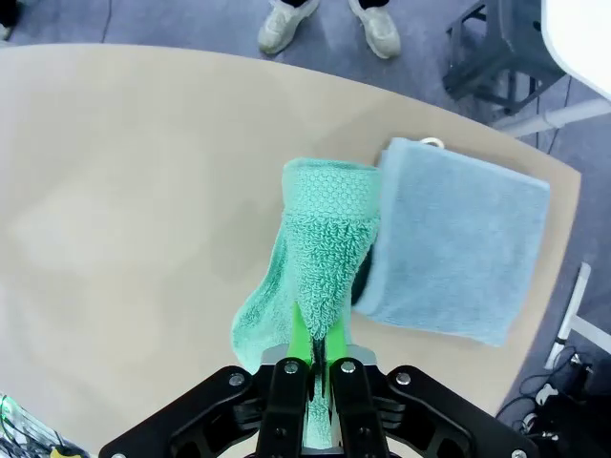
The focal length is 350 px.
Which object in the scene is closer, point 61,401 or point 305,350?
point 305,350

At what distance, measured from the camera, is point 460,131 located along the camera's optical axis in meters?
0.32

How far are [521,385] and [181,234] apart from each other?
1584 millimetres

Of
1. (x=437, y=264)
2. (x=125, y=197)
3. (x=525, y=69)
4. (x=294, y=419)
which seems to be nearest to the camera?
(x=294, y=419)

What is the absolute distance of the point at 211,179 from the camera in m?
0.34

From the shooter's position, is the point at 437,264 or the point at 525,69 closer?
the point at 437,264

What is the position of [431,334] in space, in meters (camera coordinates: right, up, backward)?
(0.132, -0.104, -0.344)

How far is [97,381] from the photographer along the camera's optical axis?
1.252ft

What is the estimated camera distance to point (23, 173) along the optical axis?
0.35 metres

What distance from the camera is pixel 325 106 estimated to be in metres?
0.32

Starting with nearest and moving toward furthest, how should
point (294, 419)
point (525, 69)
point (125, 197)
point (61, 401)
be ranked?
point (294, 419) → point (125, 197) → point (61, 401) → point (525, 69)

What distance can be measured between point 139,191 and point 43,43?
1735 mm

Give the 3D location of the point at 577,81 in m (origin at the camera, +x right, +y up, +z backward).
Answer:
(1.188, 0.683, -1.073)

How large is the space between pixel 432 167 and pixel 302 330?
9.62 inches

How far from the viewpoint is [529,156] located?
1.035 ft

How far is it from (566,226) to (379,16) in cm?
102.6

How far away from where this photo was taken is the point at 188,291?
0.35 metres

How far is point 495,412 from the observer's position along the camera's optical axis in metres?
0.35

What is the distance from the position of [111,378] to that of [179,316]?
155mm

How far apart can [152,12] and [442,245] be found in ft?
4.94

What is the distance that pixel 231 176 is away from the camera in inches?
13.27

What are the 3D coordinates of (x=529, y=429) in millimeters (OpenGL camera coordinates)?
(1030, -897, -1187)

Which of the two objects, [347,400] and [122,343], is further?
[122,343]
